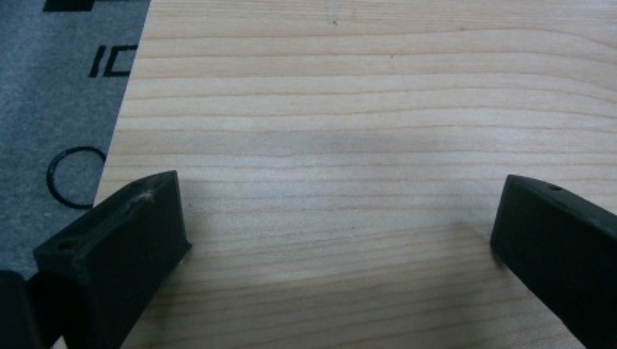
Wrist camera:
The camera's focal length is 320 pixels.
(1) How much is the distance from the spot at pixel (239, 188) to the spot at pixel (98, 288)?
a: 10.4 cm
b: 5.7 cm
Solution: b
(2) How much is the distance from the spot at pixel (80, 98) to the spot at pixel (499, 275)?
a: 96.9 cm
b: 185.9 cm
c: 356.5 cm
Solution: a
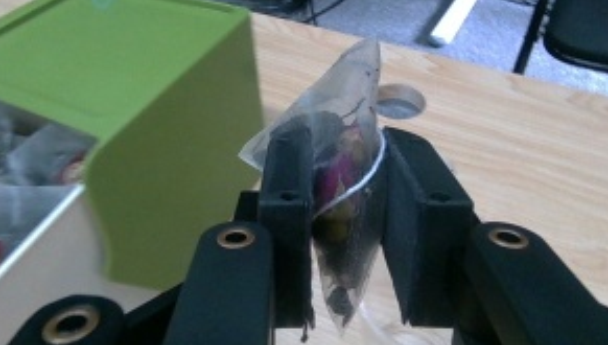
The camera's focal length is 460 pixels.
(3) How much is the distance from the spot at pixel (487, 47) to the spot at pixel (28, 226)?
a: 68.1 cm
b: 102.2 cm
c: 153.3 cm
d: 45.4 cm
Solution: c
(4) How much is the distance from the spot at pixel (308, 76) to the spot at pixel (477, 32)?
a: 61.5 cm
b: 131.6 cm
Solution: b
